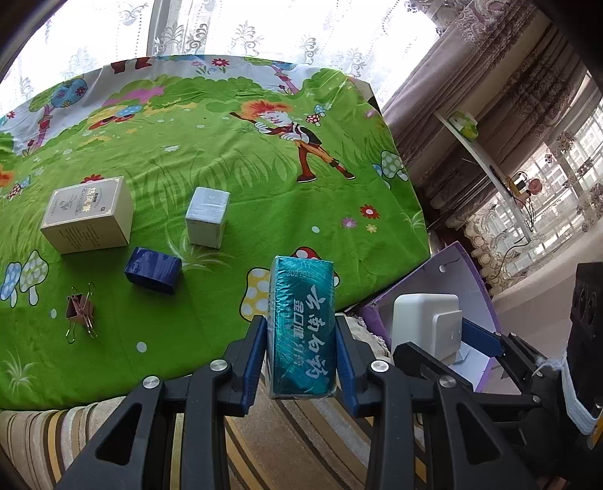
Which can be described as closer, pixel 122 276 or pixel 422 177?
pixel 122 276

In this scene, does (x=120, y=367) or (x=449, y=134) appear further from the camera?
(x=449, y=134)

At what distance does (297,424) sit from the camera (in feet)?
0.375

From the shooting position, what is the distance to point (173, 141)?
27.5 cm

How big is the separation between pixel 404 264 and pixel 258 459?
298 millimetres

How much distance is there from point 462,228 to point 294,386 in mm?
1886

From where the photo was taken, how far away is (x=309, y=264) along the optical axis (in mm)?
116

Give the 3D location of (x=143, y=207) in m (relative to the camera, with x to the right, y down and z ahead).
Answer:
(-0.174, -0.060, 0.215)

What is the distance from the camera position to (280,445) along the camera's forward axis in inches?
4.01

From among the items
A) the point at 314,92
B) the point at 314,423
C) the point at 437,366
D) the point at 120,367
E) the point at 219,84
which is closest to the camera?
the point at 437,366

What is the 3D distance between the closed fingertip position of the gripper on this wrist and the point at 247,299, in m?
0.096

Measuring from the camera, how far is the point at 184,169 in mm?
258

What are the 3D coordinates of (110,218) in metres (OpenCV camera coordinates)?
(-0.161, -0.037, 0.150)

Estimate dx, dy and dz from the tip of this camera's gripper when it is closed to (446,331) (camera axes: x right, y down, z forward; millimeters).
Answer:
(105, 15, 4)

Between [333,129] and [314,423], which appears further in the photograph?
[333,129]

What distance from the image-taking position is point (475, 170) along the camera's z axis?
3.613ft

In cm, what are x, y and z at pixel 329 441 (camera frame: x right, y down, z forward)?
(1.9, 10.7, 10.7)

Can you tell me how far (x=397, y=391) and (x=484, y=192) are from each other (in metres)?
1.703

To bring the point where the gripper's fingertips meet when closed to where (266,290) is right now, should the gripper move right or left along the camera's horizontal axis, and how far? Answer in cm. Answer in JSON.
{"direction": "left", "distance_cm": 3.0}

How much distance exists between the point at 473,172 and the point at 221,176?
1591mm

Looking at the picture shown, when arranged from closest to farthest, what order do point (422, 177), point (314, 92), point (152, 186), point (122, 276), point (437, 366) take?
point (437, 366) → point (122, 276) → point (152, 186) → point (314, 92) → point (422, 177)

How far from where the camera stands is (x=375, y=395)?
2.58 inches

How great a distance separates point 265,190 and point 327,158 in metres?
0.149

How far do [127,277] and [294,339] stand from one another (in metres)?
0.167

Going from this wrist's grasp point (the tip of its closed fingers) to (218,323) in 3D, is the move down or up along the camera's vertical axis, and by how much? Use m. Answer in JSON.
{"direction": "down", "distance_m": 0.022}

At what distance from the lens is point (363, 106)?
366 mm

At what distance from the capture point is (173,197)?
0.233 meters
